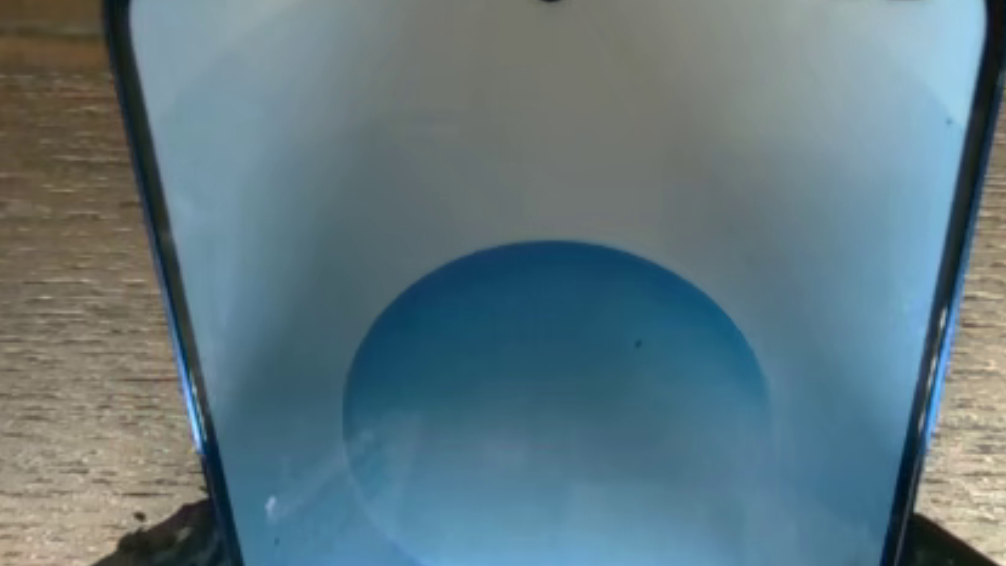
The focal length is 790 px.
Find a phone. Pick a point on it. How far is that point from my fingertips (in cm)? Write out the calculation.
Where the fingertips would meet: at (570, 550), depth ≈ 9.5 cm
Phone: at (562, 149), depth ≈ 6.5 cm
Ahead = object depth − fingertip depth = 6.5 − 9.5 = -3.0 cm
Right of the fingertips ≈ 0.0 cm
Down from the fingertips ≈ -4.4 cm
Distance = √(ahead² + right² + down²) = √((-3.0)² + 0.0² + (-4.4)²) = 5.3 cm
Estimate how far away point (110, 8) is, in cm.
6.3
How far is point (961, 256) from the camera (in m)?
0.069
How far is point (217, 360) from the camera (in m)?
0.076
